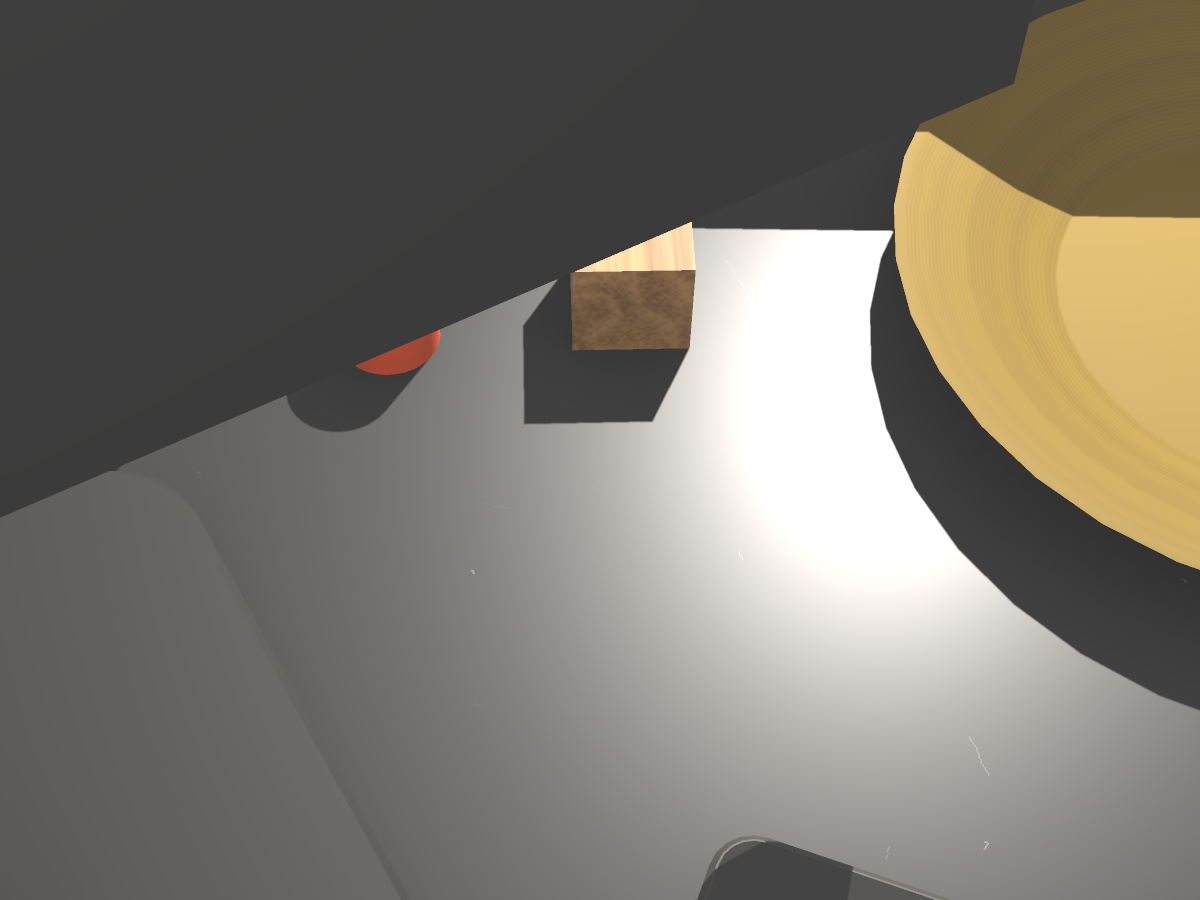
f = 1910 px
A string stretched from the surface at <45, 21> to the surface at <1149, 94> would measure 15 in.
The surface at <250, 687> appears at a camera distance of 17 in.
The range from the camera to the surface at <1130, 42> is 22 in.
The estimated depth of the surface at <579, 267> from the camera is 14 in.
From the camera's viewpoint, the closer of the surface at <1149, 94> and the surface at <45, 21> is the surface at <45, 21>.
